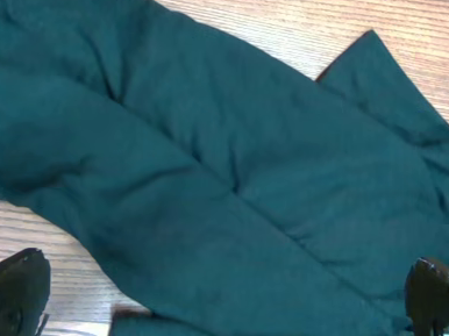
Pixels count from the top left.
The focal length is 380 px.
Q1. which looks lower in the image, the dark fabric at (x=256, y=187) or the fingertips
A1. The fingertips.

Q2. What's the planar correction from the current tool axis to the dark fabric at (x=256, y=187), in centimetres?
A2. 2.5 cm to the right; 12.6 cm down.

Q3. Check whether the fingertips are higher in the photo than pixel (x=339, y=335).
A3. Yes.

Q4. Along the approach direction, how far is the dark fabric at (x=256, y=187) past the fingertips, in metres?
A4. 0.226 m.

